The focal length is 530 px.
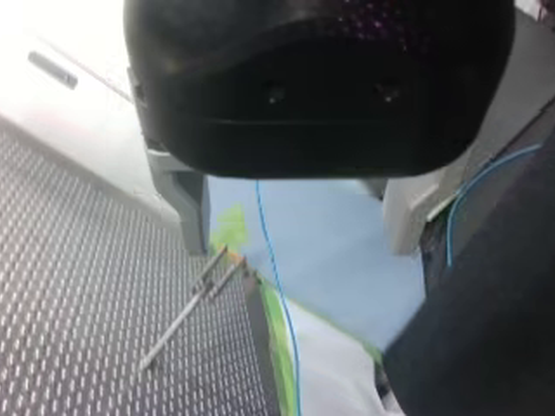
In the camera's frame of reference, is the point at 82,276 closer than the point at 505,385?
Yes

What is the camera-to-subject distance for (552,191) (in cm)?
97.1

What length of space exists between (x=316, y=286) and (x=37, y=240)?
0.726m

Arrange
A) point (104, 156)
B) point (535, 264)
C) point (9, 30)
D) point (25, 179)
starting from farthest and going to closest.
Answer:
point (104, 156)
point (9, 30)
point (535, 264)
point (25, 179)

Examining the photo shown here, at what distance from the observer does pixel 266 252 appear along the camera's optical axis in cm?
122.0

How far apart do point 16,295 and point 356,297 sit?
878 millimetres

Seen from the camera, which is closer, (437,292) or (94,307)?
(94,307)

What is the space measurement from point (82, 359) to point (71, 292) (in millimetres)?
102

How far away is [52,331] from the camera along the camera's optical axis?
522 mm

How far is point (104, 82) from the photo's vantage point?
126.9 centimetres

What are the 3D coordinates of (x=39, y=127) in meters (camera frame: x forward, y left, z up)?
(0.886, 0.404, 0.137)

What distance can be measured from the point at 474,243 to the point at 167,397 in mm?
750

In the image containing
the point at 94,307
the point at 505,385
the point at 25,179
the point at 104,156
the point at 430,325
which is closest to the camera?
the point at 94,307

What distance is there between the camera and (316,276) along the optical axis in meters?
1.251

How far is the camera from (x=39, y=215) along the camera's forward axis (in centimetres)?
67.5

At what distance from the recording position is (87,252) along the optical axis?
2.237ft

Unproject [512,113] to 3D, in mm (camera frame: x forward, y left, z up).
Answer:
(1457, -631, 253)

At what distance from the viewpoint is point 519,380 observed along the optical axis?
84.3 centimetres

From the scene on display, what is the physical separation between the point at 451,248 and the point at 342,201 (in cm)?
31.2

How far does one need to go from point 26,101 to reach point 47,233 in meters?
0.712

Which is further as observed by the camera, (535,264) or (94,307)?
(535,264)

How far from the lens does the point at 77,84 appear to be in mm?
1254

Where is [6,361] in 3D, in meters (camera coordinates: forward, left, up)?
(0.455, 0.240, -0.136)
